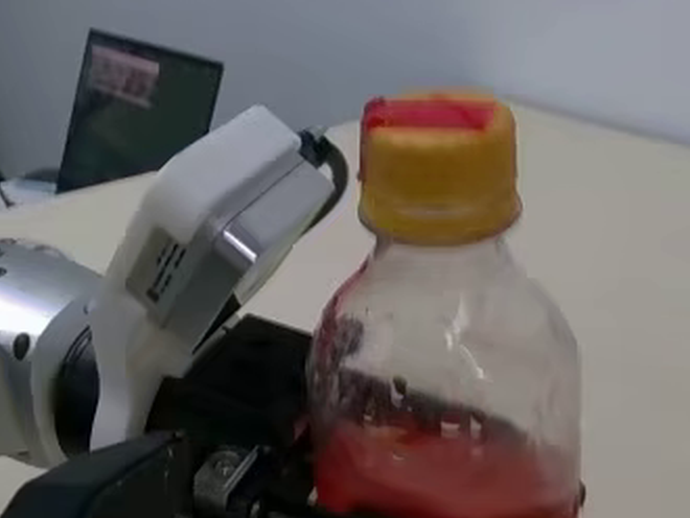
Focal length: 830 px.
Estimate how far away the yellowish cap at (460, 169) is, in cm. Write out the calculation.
Actual size ≈ 3.0 cm
Endpoints: (360, 169), (515, 169)
Size in the image = 515 - 360 = 155 px
Distance from the camera = focal length · actual size / size in the image = 830 · 3.0 / 155 = 16.1 cm
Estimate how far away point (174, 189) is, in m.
0.163
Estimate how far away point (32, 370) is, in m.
0.218
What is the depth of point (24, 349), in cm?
22.3
